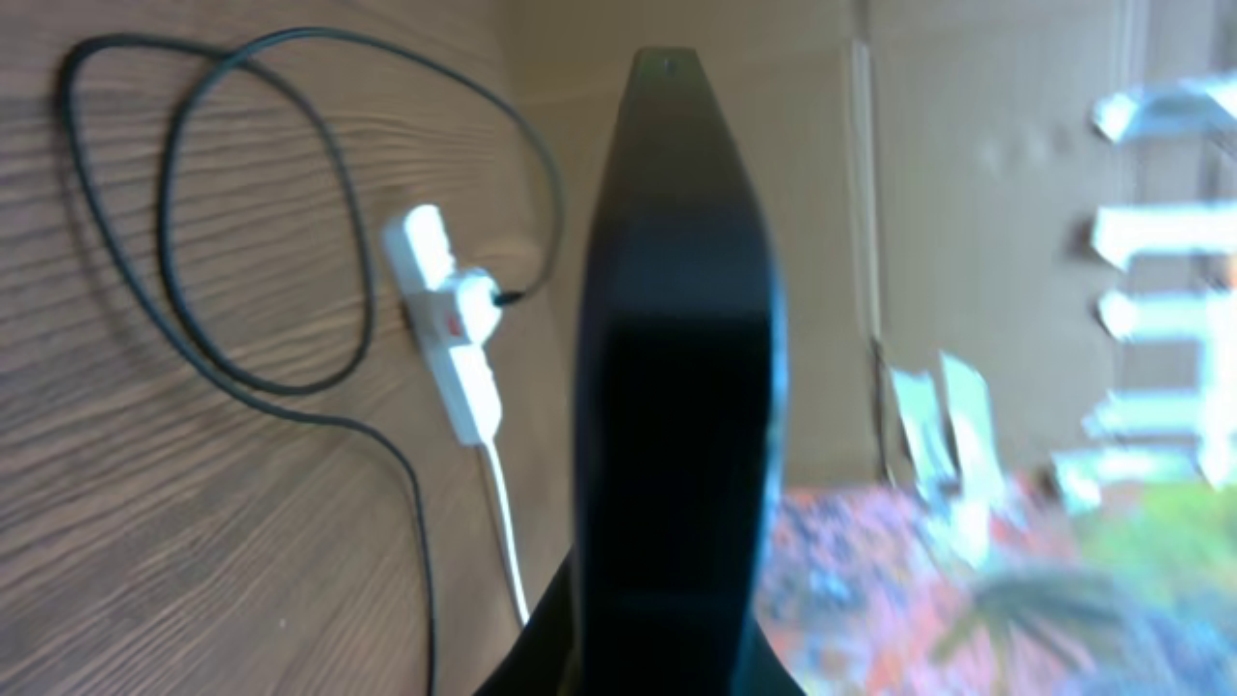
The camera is 24.3 centimeters above the table.
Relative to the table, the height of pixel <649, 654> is 23.3 centimeters.
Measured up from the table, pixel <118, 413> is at 0.0 centimeters.
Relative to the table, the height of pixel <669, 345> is 23.8 centimeters.
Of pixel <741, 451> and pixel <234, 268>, pixel <741, 451> is higher.
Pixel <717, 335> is 24.2 centimeters above the table.
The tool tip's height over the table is 22.1 centimeters.
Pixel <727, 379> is 24.2 centimeters above the table.
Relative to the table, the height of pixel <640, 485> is 23.5 centimeters.
